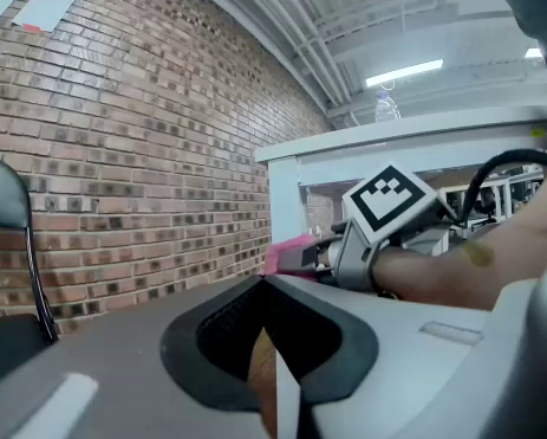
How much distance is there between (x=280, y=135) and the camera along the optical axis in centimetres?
154.6

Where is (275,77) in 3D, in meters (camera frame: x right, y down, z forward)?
(0.049, -1.498, 1.544)

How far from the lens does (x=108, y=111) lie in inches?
17.67

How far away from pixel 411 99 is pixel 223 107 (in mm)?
3586

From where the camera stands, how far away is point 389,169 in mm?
152

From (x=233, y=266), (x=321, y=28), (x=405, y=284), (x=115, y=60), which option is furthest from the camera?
(x=321, y=28)

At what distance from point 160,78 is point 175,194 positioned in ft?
1.936

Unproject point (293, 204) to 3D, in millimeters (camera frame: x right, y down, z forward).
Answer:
(32, -24, 281)

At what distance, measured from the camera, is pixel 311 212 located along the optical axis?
2.059 meters

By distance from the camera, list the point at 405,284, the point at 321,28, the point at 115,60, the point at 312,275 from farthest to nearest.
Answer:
the point at 321,28
the point at 115,60
the point at 312,275
the point at 405,284

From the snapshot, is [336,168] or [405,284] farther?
[336,168]

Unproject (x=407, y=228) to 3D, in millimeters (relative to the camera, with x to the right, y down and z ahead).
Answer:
(110, 11, 133)

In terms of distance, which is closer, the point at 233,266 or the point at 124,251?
the point at 124,251

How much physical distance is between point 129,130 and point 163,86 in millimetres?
306

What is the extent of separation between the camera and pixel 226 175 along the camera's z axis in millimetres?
1002

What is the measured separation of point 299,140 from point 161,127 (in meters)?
0.735

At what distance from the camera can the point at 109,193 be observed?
0.504 meters

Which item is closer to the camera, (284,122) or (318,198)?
(284,122)

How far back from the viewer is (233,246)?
104.5 cm

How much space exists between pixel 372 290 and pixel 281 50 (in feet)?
8.768

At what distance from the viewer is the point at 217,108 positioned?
0.927 meters

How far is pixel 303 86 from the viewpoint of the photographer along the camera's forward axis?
2158 mm

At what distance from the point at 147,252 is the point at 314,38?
2.497 meters
